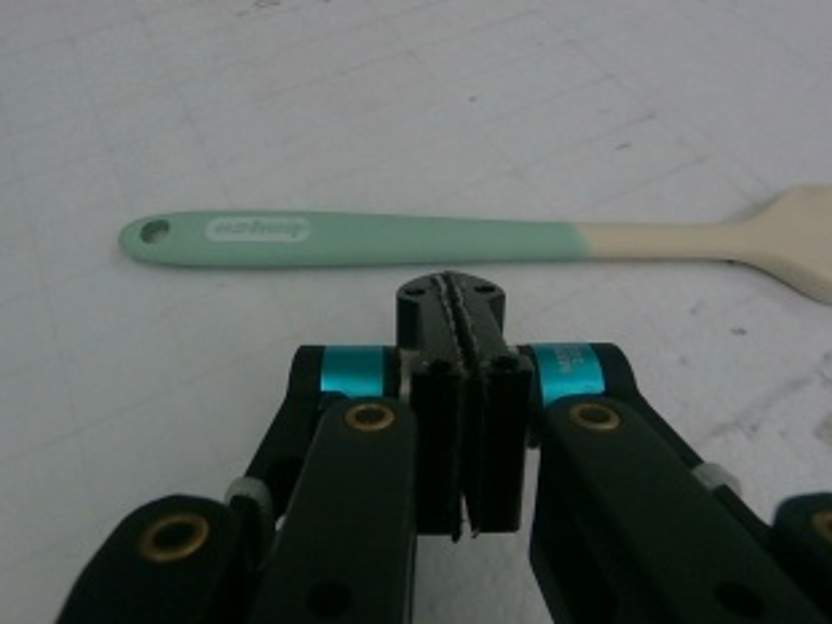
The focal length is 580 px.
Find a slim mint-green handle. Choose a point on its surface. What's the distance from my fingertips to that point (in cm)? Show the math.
Where the fingertips would meet: at (430, 335), depth: about 11.2 cm
Slim mint-green handle: at (193, 239), depth: about 13.5 cm
Forward = object depth - fingertip depth = 13.5 - 11.2 = 2.3 cm
Right of the fingertips: about -5.3 cm
Down from the fingertips: about -2.1 cm
Distance = sqrt(forward^2 + right^2 + down^2) = sqrt(2.3^2 + (-5.3)^2 + (-2.1)^2) = 6.1 cm
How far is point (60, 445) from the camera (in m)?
0.116
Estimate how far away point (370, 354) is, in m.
0.085
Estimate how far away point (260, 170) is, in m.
0.157
